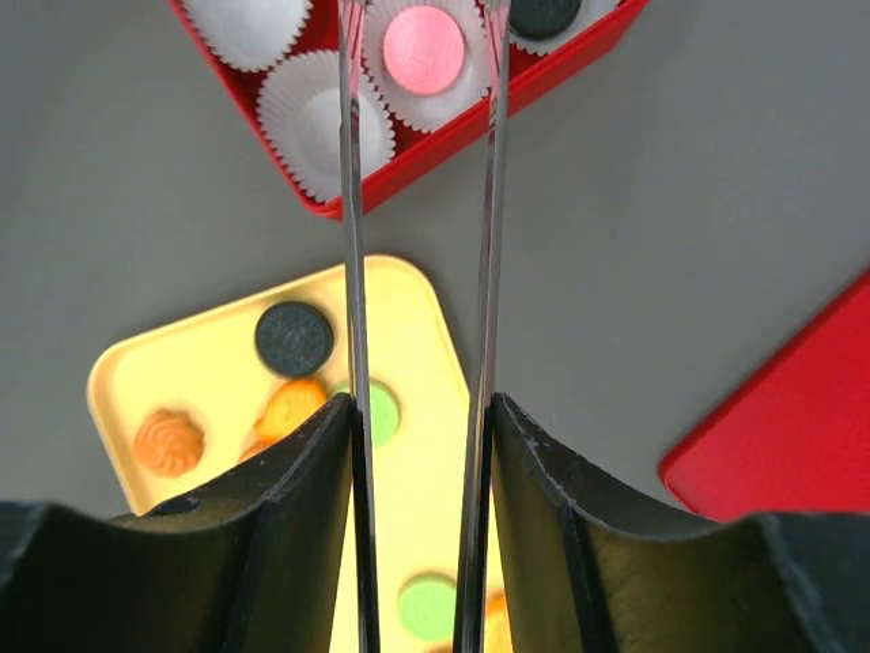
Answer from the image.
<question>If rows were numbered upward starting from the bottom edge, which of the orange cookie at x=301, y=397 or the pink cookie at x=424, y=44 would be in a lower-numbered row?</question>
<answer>the orange cookie</answer>
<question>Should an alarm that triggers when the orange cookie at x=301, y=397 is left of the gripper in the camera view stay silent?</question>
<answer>no</answer>
